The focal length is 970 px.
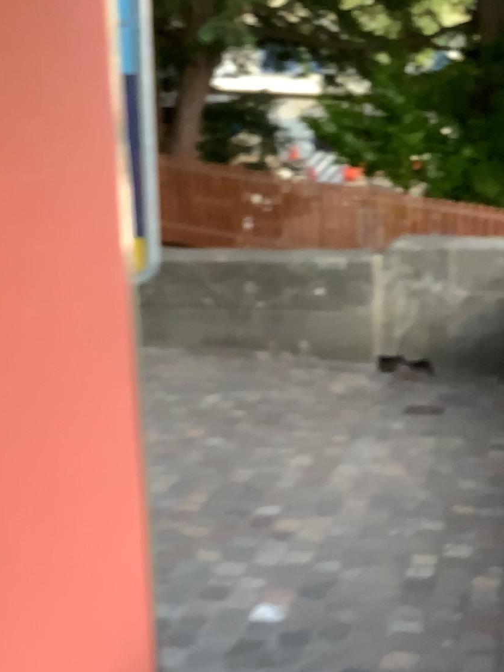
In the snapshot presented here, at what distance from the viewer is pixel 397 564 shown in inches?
125

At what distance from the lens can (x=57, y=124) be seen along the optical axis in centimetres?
149

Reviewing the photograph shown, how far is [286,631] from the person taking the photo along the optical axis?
2.76 metres

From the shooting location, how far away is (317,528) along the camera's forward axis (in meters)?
3.50

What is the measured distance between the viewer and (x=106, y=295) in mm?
1707

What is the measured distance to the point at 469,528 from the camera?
11.3ft

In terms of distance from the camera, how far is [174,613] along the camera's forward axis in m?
2.88

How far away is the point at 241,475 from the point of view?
4.07 m

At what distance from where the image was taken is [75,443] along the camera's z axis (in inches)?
62.9
